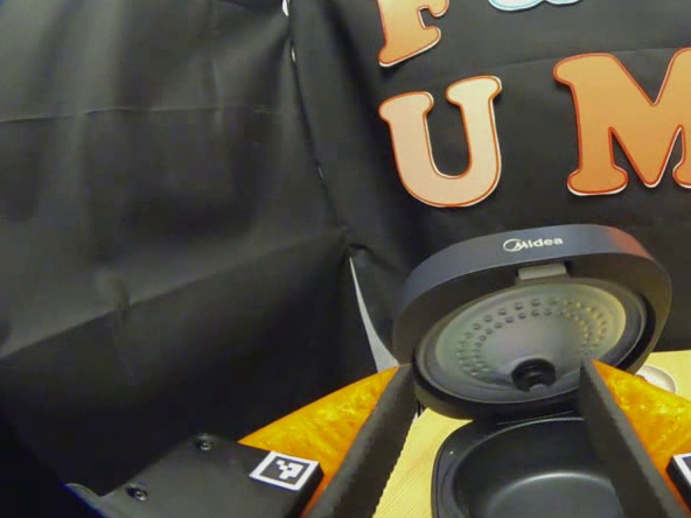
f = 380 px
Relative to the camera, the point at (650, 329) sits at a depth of 24 cm.
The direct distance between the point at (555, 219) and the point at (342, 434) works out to 72 cm.
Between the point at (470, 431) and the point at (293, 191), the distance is 78 cm.
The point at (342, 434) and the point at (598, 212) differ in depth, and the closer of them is the point at (342, 434).
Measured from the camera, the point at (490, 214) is 77 cm away.
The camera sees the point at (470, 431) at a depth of 36 cm.
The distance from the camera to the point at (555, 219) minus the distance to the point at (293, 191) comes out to -30 cm.
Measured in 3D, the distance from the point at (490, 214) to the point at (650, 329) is 57 cm.
